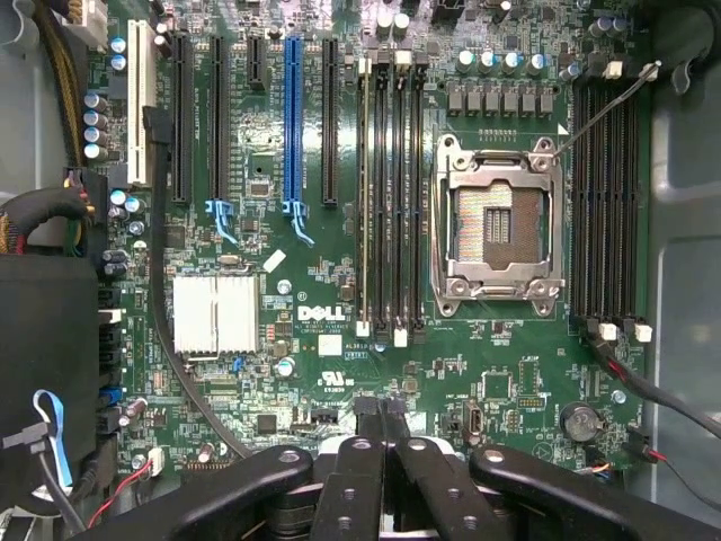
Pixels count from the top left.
### what is distance between point (21, 216) and point (82, 335)
[inches] Tell me briefly.
Close to 2.4 inches.

### what's the real distance point (186, 256) to point (201, 189)
[inches] Tell me briefly.
They're about 1.5 inches apart.

### How far into the scene is point (21, 216), counting from the camera? [inches] Tell me briefly.
It's roughly 7.1 inches from the lens.

### In this picture, how far from the camera is point (82, 335)? [inches] Tell me briefly.
Around 8.3 inches.

### Is point (644, 232) out past 8 inches from the camera? Reply YES or NO.
YES

### Distance of point (370, 386) relative to point (250, 343)? [inches] Tell me briefly.
Straight line: 2.8 inches.

